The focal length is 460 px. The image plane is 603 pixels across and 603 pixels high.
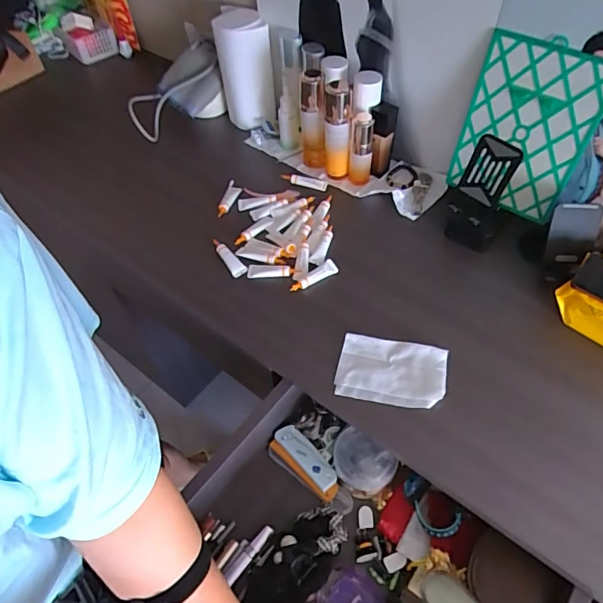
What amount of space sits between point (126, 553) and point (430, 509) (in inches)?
14.60

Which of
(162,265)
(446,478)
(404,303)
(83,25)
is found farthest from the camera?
(83,25)

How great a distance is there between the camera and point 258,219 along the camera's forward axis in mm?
783

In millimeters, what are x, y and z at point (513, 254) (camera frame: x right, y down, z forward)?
(335, -74, 723)

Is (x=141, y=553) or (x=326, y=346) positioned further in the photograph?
(x=326, y=346)

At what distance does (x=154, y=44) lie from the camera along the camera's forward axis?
1149 millimetres

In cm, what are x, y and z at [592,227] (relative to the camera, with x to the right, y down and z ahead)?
(40.5, -10.2, 63.2)

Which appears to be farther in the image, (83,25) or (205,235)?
(83,25)

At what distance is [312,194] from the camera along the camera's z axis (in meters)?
0.814

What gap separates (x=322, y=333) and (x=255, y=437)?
0.542 feet

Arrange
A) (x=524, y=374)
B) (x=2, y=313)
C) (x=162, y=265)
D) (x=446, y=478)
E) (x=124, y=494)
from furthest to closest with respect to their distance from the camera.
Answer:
1. (x=162, y=265)
2. (x=524, y=374)
3. (x=446, y=478)
4. (x=124, y=494)
5. (x=2, y=313)

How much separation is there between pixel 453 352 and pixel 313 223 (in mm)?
308

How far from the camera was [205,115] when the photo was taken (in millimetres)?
941

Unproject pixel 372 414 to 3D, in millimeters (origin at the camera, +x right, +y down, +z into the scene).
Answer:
(89, 142, 572)

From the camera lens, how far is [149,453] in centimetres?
36.5

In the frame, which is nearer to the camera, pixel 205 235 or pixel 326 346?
pixel 326 346

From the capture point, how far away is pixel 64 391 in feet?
0.881

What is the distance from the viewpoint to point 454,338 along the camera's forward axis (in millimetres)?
627

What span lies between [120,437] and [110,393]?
35mm

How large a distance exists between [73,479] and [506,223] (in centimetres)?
69.0

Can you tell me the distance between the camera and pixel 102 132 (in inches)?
40.94

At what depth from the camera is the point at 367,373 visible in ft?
1.962

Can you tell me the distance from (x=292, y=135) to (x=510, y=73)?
0.411 m
